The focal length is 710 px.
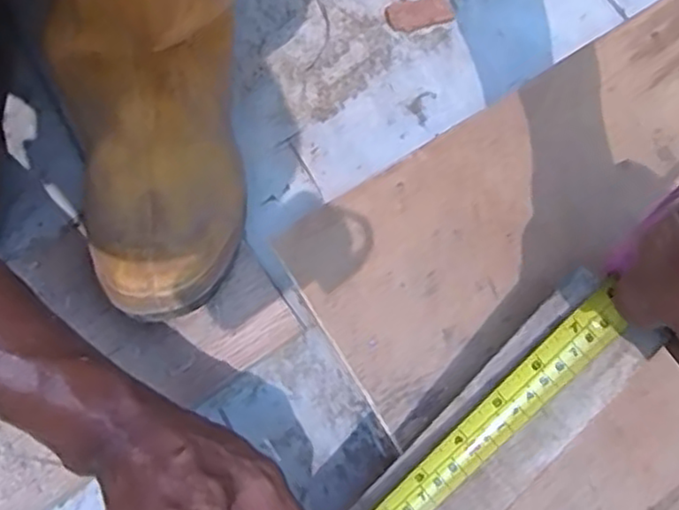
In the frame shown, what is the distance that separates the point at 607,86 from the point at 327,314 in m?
0.226

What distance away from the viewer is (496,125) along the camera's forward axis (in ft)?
1.441

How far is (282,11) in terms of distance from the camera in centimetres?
54.7

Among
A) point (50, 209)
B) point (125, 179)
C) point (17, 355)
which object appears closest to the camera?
point (17, 355)

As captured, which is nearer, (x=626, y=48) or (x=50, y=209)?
(x=626, y=48)

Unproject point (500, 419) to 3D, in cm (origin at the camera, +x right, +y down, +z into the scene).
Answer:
(7.7, 7.8, 34.0)

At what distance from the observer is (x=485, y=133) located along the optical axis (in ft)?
1.439

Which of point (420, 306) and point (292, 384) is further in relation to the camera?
point (292, 384)

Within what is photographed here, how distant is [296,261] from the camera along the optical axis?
0.423 m

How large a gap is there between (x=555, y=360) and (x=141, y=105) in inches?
11.06

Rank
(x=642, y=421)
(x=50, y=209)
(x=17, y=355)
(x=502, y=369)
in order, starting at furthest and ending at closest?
(x=50, y=209)
(x=642, y=421)
(x=502, y=369)
(x=17, y=355)

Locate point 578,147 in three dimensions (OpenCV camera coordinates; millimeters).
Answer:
(146, -66, 434)

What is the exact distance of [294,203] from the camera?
1.649 ft

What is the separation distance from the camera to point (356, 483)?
0.448 metres

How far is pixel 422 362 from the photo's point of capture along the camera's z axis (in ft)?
1.314

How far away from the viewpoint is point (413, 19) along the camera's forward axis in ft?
1.759

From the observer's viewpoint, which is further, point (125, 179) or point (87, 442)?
point (125, 179)

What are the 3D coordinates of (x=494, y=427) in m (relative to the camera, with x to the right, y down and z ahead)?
(0.074, 0.082, 0.340)

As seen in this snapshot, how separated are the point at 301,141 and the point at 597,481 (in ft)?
0.964

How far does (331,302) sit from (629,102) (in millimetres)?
222

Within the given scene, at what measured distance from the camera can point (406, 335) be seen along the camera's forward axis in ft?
1.330

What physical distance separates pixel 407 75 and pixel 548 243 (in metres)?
0.186

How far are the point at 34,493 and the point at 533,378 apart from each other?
312 millimetres
